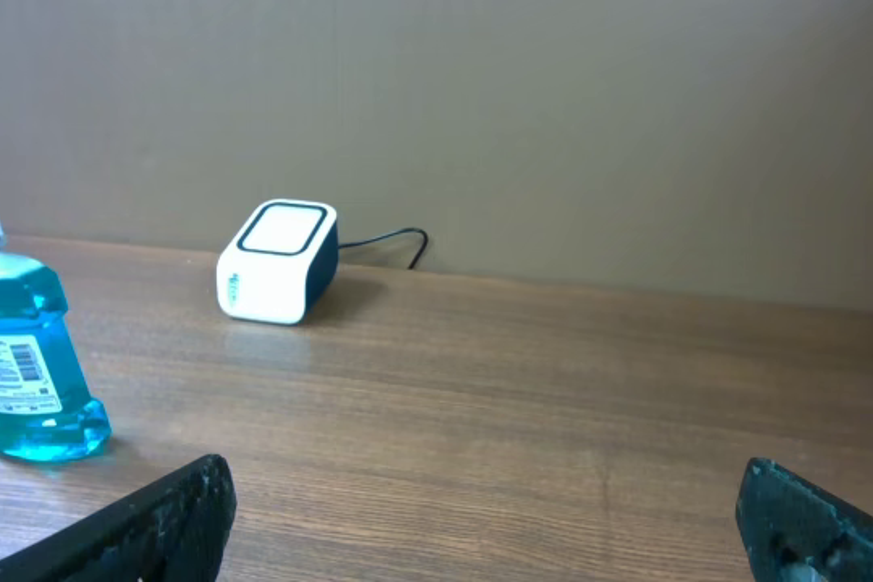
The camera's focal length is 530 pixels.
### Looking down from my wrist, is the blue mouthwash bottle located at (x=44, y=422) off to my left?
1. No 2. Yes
2

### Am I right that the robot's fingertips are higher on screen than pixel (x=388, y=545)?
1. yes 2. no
1

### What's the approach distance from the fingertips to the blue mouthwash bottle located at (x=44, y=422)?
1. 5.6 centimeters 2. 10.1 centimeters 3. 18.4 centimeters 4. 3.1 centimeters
3

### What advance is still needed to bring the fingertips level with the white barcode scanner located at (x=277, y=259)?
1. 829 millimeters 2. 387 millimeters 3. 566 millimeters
2

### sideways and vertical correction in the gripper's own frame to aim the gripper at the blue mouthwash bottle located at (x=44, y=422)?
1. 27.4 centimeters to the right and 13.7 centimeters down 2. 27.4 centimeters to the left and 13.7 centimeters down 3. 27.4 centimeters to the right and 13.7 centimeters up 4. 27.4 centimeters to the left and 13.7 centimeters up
2

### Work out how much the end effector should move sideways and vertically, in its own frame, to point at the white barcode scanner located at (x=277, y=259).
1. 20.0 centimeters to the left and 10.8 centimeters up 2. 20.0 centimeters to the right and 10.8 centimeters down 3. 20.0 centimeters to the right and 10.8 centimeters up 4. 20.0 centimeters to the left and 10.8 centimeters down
4

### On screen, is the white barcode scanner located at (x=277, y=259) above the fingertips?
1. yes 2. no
1

